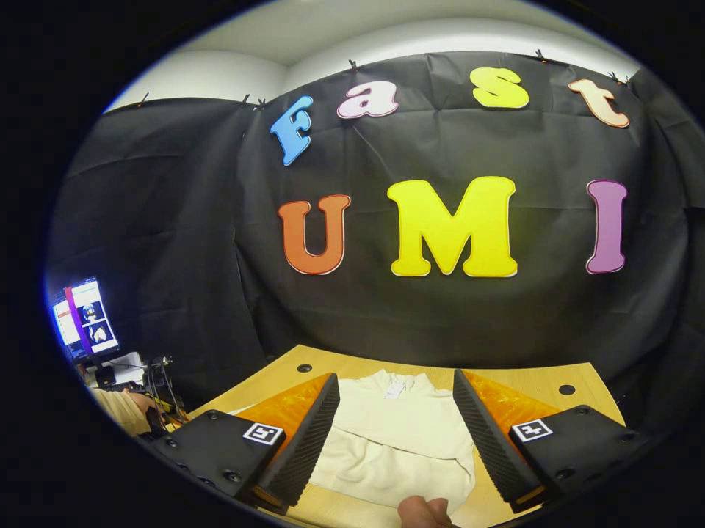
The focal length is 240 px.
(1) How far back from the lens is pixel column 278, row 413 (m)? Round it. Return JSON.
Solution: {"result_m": 0.09}
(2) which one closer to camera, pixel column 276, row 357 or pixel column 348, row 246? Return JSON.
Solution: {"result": "pixel column 348, row 246"}
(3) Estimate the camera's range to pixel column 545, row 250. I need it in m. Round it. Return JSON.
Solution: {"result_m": 0.47}
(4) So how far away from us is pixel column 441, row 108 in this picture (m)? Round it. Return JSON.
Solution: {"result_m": 0.56}
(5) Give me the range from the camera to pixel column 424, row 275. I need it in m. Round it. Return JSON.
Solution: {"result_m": 0.66}
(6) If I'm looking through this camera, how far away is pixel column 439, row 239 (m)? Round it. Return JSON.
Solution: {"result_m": 0.62}
